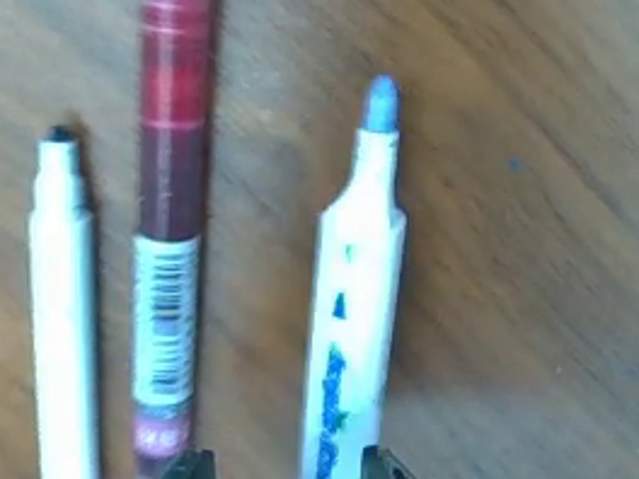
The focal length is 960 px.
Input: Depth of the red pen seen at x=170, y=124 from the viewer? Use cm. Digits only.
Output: 14.2
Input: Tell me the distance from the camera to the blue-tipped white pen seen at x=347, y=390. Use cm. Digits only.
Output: 15.3
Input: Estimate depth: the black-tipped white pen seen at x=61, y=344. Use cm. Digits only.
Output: 15.9
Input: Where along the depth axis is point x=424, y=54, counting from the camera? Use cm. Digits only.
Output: 14.2
